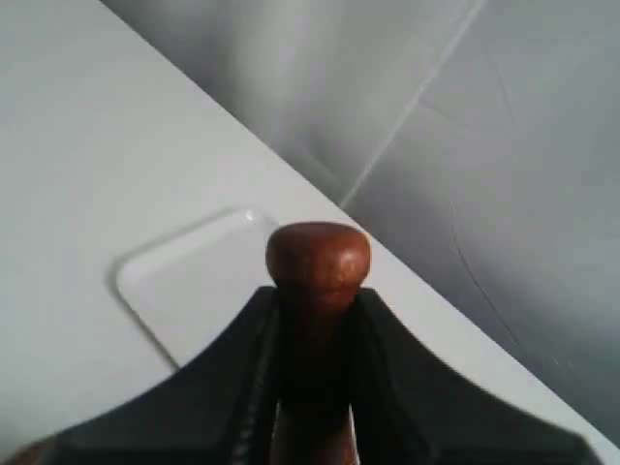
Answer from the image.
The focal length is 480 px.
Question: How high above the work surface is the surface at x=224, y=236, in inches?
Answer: 0.0 inches.

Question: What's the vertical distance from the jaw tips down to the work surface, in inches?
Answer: 11.2 inches.

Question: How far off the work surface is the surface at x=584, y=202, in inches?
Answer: 6.2 inches.

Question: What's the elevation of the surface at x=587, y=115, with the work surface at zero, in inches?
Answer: 9.2 inches.

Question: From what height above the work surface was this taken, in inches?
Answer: 15.1 inches.

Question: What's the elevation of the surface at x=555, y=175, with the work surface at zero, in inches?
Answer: 6.4 inches.

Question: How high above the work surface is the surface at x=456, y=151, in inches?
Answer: 4.5 inches.

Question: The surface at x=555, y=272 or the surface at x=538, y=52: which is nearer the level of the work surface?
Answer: The surface at x=555, y=272.

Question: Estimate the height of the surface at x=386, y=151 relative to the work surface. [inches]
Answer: 2.2 inches.

